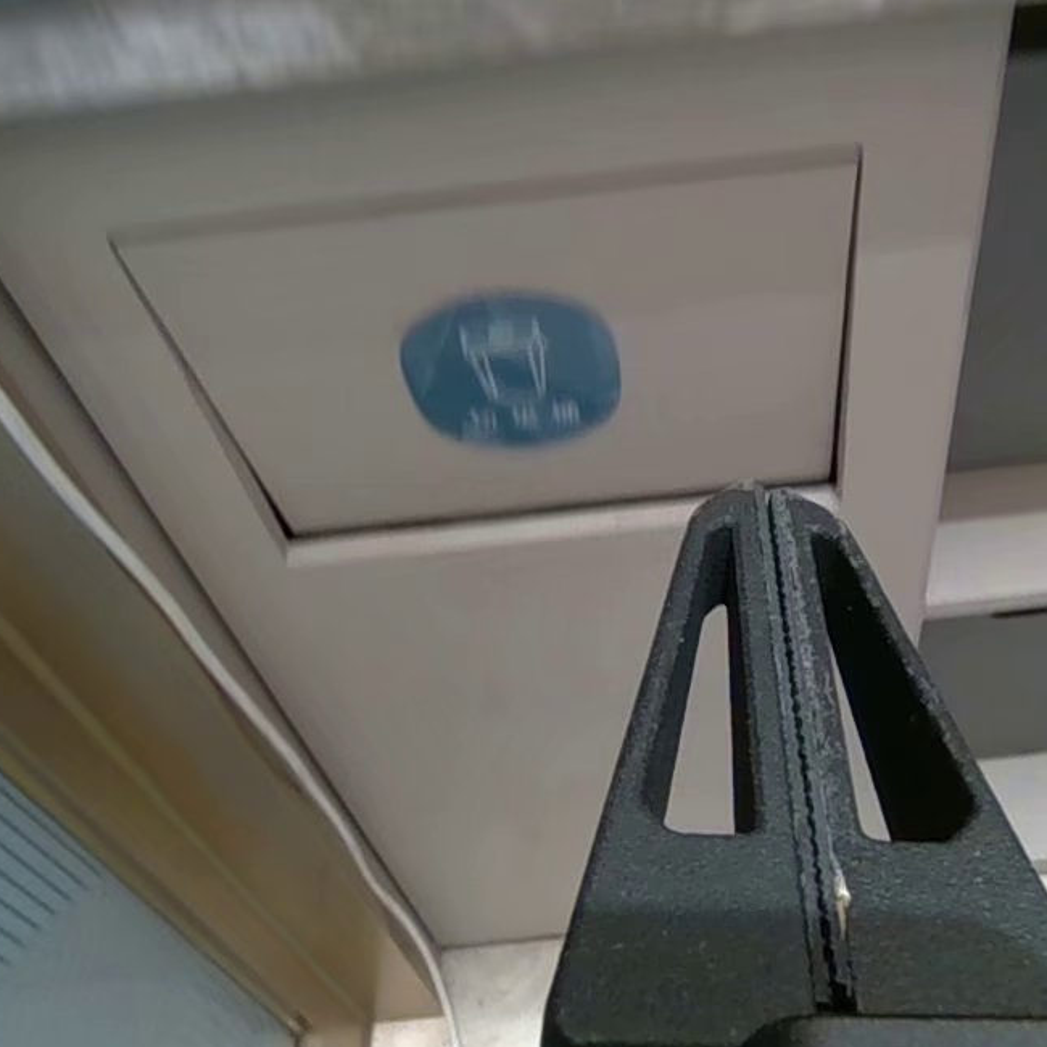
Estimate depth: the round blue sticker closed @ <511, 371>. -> around 47.1 cm
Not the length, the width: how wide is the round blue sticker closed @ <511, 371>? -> around 9.8 cm
